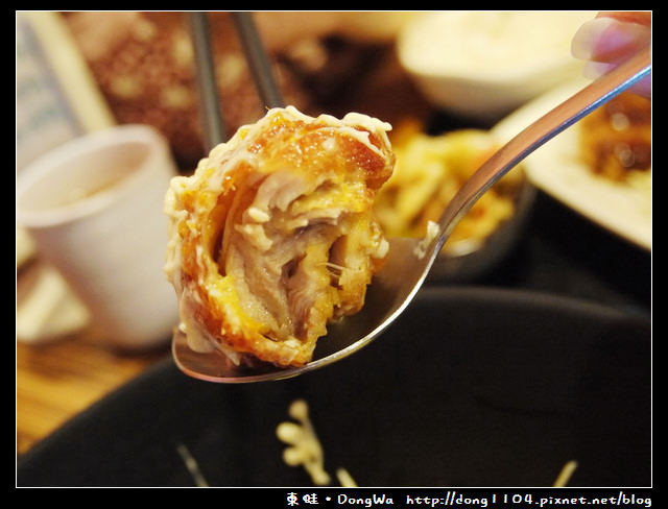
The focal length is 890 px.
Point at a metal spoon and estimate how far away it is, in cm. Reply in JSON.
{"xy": [419, 251], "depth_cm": 21.0}
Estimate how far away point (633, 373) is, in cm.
23.9
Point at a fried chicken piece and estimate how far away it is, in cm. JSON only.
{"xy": [278, 234], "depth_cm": 19.2}
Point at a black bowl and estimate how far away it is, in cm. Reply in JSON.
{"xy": [398, 408], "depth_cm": 26.0}
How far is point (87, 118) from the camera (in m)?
0.394
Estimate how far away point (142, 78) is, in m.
0.390
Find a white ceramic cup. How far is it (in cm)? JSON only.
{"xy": [106, 227], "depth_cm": 27.6}
